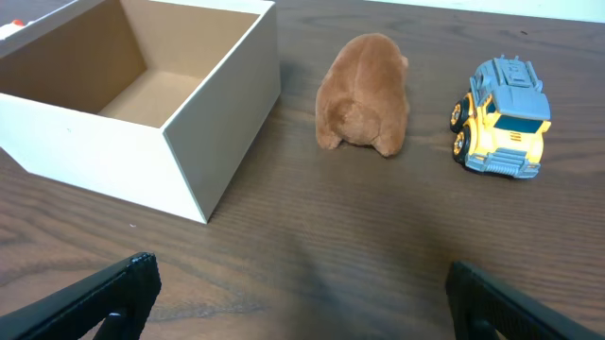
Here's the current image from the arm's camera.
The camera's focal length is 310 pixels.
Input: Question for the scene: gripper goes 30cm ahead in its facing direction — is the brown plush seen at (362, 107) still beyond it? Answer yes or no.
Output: No
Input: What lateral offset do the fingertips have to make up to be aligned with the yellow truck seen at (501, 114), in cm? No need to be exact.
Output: Right 16cm
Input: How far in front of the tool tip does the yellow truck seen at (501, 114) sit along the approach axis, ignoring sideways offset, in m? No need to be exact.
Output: 0.16m
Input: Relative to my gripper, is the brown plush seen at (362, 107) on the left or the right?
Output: Right
